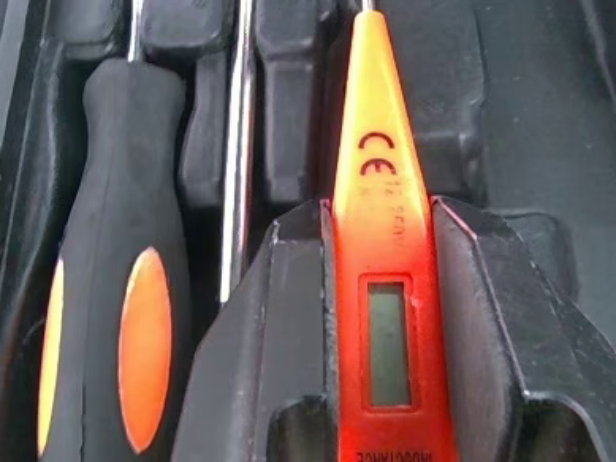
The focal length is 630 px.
In camera coordinates, the black-and-orange screwdriver at (116, 328) has a depth of 4 inches.
The nearer to the camera, of the spot at pixel (86, 181) and the small orange tester pen at (380, 312), is the small orange tester pen at (380, 312).
From the lens, the spot at pixel (441, 223) is about 4 inches away.
The straight-line distance between the spot at pixel (86, 181) and the black-and-orange screwdriver at (116, 328) is 1 inch.
Going straight from the small orange tester pen at (380, 312) to the spot at pixel (122, 215) covers 2 inches.
The spot at pixel (410, 116) appears at a camera distance of 4 inches.
Relative to the camera, the spot at pixel (376, 87) sits at a depth of 4 inches.
